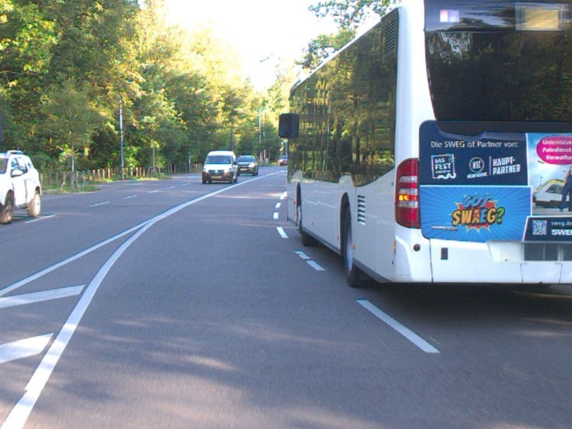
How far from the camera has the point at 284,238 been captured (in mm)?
20426

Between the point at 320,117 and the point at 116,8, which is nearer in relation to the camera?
the point at 320,117

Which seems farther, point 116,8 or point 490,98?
point 116,8

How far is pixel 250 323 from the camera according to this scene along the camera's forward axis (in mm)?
9651

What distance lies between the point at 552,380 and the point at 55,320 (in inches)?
188

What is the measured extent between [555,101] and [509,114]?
383mm

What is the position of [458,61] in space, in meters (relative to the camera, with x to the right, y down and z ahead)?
(1.41, -1.19, 8.35)

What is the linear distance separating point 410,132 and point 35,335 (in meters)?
3.71

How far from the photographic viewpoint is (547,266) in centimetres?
842

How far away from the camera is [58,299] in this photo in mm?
11171

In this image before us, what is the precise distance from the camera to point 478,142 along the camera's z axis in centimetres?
832

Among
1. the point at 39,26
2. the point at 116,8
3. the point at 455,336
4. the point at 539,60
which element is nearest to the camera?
the point at 539,60

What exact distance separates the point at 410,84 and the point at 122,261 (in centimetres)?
771

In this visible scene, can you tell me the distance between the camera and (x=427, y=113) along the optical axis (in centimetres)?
839

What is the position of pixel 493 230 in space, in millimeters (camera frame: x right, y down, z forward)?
(1678, 119, 8395)

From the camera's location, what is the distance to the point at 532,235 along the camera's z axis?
843 centimetres

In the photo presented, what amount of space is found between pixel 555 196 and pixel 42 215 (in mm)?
20750

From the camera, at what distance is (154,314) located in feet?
33.9

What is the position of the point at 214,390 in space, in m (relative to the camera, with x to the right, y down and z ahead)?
(-0.48, 1.13, 6.90)

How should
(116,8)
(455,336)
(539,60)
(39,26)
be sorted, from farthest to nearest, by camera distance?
(116,8), (39,26), (455,336), (539,60)

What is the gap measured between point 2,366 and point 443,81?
160 inches

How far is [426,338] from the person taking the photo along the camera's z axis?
29.3 feet

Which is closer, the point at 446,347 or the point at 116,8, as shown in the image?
the point at 446,347
